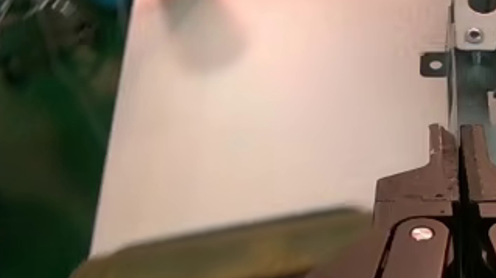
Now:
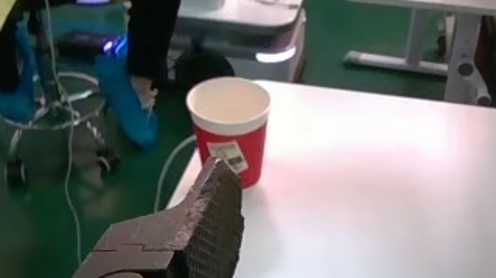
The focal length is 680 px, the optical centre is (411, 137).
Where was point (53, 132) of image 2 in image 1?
[26, 22]
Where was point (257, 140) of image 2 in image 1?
out of view
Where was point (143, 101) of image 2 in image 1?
out of view
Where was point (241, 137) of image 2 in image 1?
out of view
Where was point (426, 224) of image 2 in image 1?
out of view
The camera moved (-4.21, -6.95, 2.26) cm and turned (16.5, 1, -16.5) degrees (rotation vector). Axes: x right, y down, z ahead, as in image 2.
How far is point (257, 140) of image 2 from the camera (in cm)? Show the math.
In image 1: out of view, so can't triangulate
Depth ≈ 74.2 cm
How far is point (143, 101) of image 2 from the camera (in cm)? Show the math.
In image 1: out of view, so can't triangulate
Depth ≈ 212.1 cm
